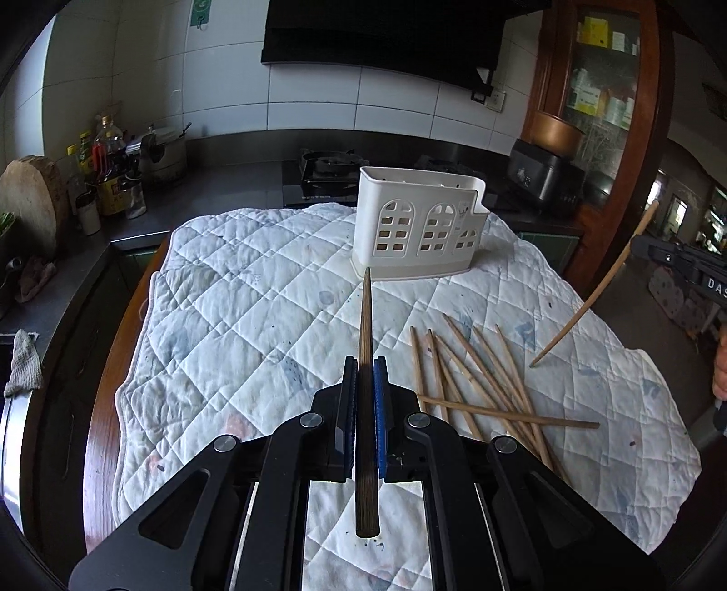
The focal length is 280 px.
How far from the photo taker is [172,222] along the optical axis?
51.1 cm

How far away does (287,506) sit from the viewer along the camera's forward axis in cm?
4.3

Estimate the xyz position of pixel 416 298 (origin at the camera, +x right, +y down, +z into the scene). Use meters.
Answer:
(0.066, 0.006, 0.371)

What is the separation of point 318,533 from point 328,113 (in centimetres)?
111.8

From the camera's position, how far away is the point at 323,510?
165 mm

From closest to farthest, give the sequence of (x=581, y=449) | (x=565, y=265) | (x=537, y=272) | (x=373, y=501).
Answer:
(x=373, y=501)
(x=581, y=449)
(x=537, y=272)
(x=565, y=265)

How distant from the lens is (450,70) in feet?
2.57

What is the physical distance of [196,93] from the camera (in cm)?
66.0

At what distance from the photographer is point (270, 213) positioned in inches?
20.04

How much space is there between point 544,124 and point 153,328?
123.7 centimetres

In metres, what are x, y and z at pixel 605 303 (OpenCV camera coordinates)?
(1.247, 0.045, 1.071)

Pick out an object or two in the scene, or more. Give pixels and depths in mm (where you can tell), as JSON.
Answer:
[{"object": "dark wooden chopstick", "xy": [365, 328]}, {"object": "wooden block", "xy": [30, 200]}, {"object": "white quilted cloth", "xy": [255, 296], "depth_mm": 338}, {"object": "wooden cabinet", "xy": [600, 91]}, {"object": "white slotted utensil holder", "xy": [420, 225], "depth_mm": 347}]

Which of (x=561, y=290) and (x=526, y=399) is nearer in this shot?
(x=526, y=399)

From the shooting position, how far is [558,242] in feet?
2.82

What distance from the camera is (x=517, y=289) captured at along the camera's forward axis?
0.42 metres

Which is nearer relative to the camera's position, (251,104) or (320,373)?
(320,373)

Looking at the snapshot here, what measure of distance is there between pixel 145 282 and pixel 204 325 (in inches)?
6.77

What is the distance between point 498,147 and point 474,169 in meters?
0.20
